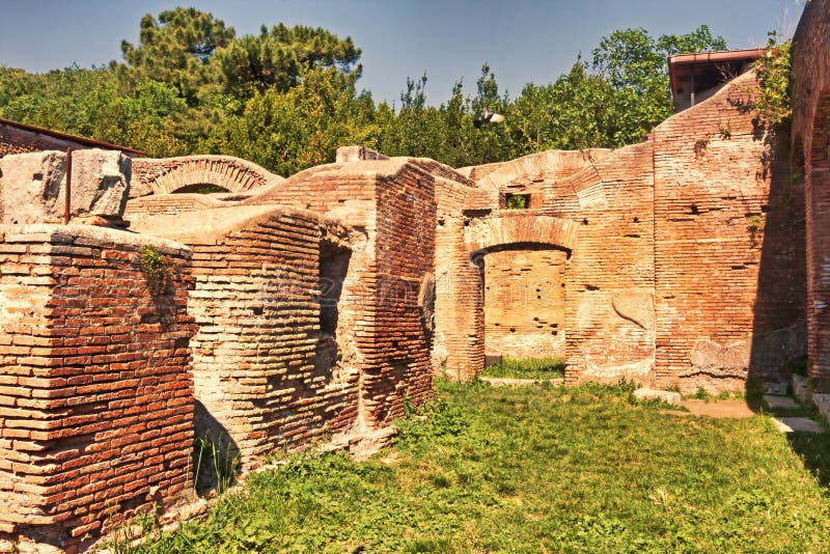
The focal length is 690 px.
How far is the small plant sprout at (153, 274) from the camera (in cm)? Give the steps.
Edge pixels: (145, 246), (164, 294)
Real size ≈ 34.1 cm
Apparent size = √((164 - 145)² + (294 - 246)²) = 52 px
Distance from the camera = focal length × real size / apparent size = 690 × 34.1 / 52 = 452.5 cm
